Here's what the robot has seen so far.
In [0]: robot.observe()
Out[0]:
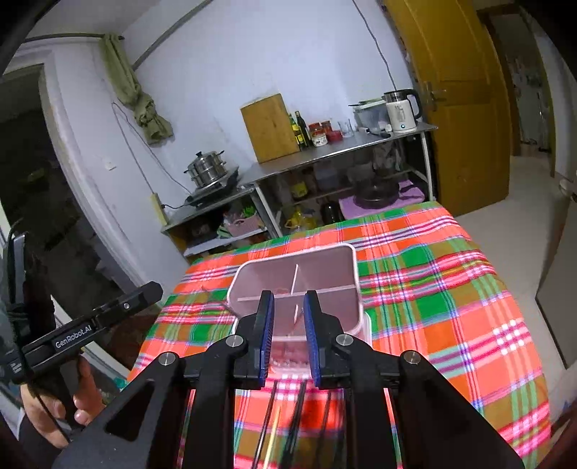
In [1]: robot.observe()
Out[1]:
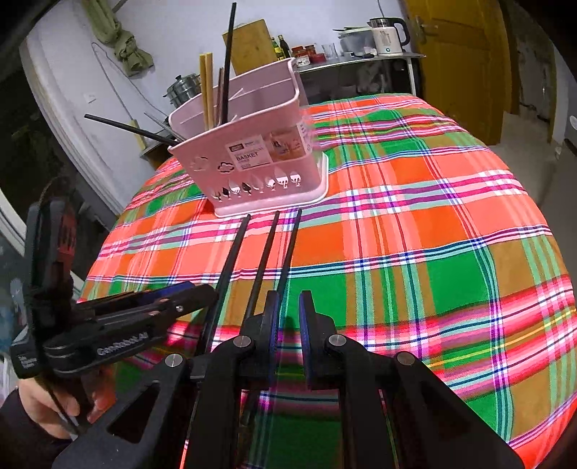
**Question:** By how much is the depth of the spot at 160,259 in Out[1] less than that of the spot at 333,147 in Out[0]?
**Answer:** 0.895 m

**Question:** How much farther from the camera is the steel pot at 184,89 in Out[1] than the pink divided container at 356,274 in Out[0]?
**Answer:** 0.808 m

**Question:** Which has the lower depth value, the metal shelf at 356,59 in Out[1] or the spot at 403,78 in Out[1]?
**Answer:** The metal shelf at 356,59 in Out[1]

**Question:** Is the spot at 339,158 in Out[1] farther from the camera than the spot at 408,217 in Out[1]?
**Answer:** Yes

